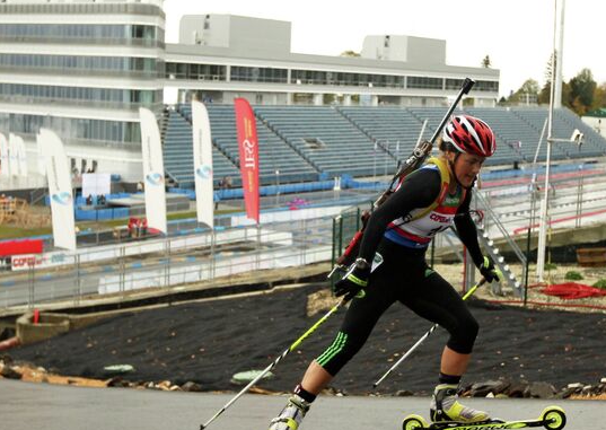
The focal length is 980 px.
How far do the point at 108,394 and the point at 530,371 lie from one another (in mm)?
5024

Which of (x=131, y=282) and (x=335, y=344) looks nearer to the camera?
(x=335, y=344)

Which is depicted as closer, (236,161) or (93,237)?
(93,237)

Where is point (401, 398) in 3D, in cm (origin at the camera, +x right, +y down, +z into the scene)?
(89, 166, 886)

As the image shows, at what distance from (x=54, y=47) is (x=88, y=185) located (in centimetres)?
1867

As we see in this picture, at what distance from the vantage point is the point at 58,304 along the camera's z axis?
87.4 feet

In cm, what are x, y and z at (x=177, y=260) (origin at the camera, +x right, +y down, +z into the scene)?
(-406, 146, 3170)

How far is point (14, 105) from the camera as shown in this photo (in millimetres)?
71658

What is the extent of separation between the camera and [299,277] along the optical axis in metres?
26.9

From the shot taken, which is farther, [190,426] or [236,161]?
[236,161]

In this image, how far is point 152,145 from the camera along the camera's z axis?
37.8m

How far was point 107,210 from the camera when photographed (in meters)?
50.2

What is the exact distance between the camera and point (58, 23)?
6772cm

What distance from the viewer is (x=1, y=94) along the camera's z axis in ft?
238

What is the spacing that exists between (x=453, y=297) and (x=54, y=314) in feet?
65.3

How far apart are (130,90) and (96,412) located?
58216 mm

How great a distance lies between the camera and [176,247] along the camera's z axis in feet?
122

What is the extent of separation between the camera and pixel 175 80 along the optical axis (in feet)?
251

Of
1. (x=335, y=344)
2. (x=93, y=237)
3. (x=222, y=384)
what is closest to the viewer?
(x=335, y=344)

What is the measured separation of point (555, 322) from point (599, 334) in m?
1.49

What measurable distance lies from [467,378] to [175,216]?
40973mm

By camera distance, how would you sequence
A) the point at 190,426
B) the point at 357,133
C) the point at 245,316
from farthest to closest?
the point at 357,133 → the point at 245,316 → the point at 190,426

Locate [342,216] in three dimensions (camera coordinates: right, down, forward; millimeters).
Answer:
(974, 27, 24132)
